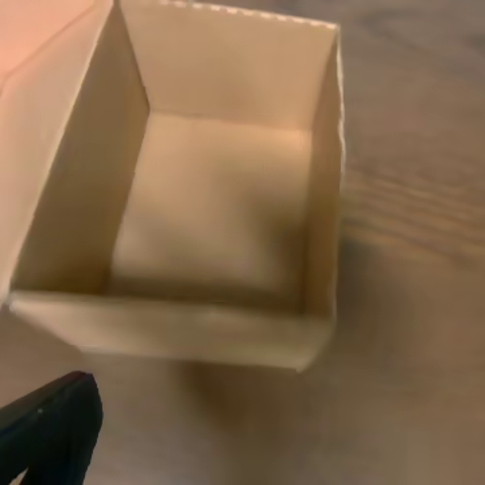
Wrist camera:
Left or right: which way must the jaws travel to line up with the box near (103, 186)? left
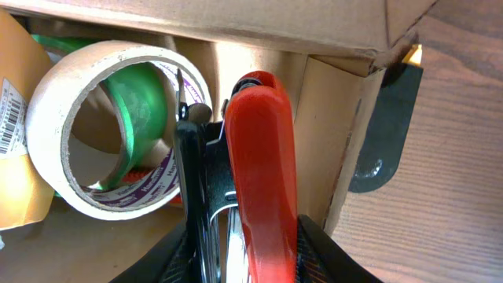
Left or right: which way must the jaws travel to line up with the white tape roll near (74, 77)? left
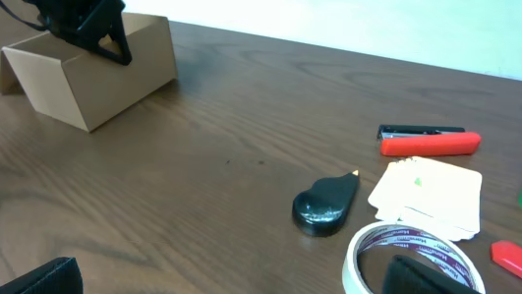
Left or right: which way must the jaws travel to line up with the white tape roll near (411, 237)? right
